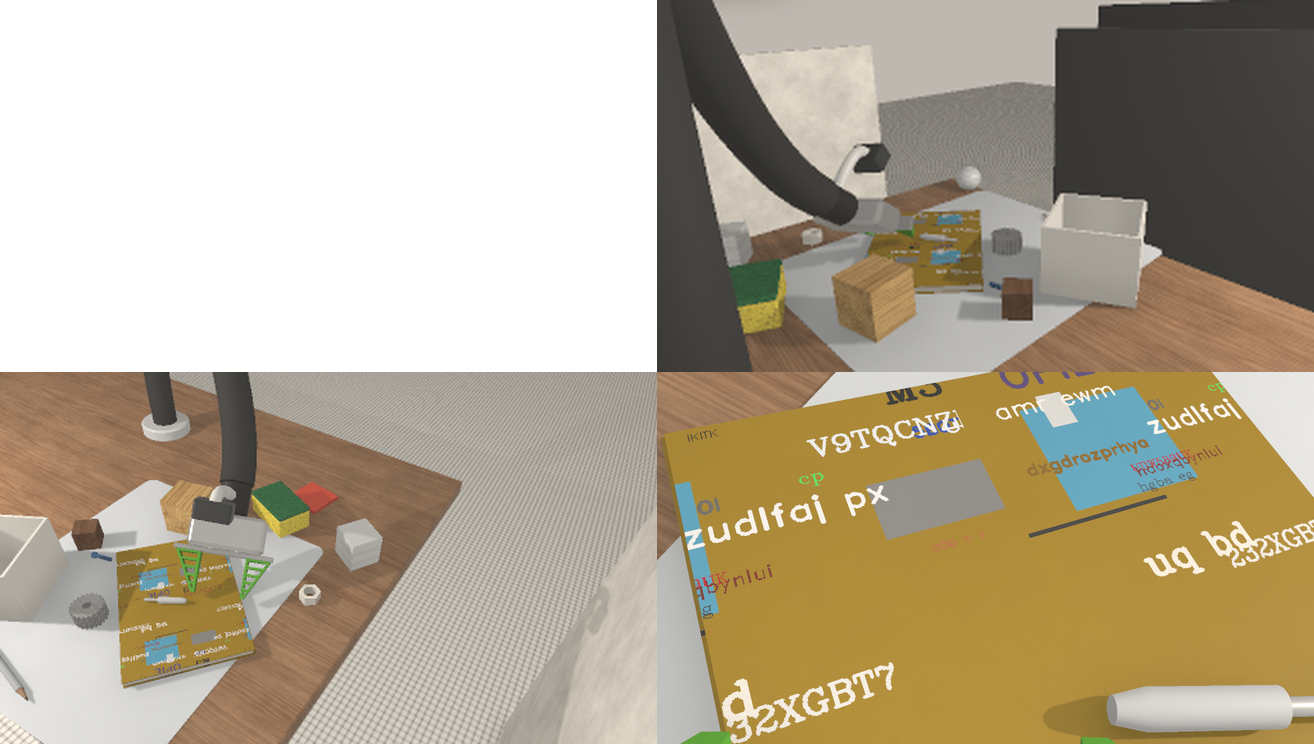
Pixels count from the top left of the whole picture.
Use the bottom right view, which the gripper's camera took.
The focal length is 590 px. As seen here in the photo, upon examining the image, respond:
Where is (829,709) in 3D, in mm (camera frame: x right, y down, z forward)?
(-29, 28, 109)

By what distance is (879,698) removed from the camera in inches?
4.37

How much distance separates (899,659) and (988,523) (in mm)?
39

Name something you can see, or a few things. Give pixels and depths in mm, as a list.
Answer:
- plug [1206,709]: 110 mm

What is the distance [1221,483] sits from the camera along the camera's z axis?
5.98 inches

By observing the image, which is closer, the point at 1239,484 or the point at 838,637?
the point at 838,637

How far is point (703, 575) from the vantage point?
0.12m

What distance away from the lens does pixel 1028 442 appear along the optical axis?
0.15 m

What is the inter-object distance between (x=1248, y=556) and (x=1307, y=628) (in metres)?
0.02

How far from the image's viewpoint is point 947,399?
0.15 meters

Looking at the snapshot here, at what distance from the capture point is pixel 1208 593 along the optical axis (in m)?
0.13

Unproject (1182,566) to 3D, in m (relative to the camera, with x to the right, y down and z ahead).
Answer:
(0.046, 0.002, 0.137)

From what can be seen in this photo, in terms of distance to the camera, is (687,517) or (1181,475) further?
(1181,475)

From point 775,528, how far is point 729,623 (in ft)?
0.08

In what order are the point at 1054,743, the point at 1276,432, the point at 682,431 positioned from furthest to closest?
the point at 1276,432, the point at 682,431, the point at 1054,743

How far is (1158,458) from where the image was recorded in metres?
0.15

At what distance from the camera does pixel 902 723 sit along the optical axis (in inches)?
4.31

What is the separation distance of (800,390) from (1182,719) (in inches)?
5.04
